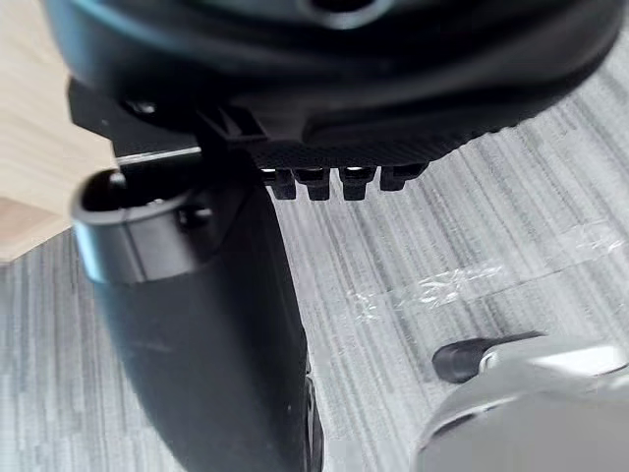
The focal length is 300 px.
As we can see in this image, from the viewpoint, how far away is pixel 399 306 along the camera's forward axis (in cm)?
60.2

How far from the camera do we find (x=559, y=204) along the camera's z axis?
0.555 m

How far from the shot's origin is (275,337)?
6.1cm

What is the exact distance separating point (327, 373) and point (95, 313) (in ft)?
2.310

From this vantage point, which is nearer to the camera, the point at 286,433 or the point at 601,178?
the point at 286,433

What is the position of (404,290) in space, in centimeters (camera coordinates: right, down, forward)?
(17.0, 10.4, 60.5)

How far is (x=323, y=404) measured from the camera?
600 mm

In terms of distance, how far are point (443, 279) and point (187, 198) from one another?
1.990 feet

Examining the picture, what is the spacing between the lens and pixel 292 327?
6.9cm

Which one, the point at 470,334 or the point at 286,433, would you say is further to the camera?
the point at 470,334

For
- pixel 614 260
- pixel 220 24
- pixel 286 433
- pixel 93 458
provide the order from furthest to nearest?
pixel 93 458, pixel 614 260, pixel 286 433, pixel 220 24

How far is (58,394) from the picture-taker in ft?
2.672

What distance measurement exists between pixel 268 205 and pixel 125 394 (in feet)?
3.054

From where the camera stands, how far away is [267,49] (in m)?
0.043

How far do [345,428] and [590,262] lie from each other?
54.3 centimetres

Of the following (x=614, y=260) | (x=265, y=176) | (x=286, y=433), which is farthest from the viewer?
(x=614, y=260)

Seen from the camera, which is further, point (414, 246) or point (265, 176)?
point (414, 246)

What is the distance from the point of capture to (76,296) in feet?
2.900

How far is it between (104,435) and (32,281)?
58.3 cm

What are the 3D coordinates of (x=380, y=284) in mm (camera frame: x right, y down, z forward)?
(125, 95, 624)

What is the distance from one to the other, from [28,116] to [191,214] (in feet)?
1.350

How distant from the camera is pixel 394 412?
1.835 feet

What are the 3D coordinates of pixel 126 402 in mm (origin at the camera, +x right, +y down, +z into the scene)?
(-493, 411, 741)
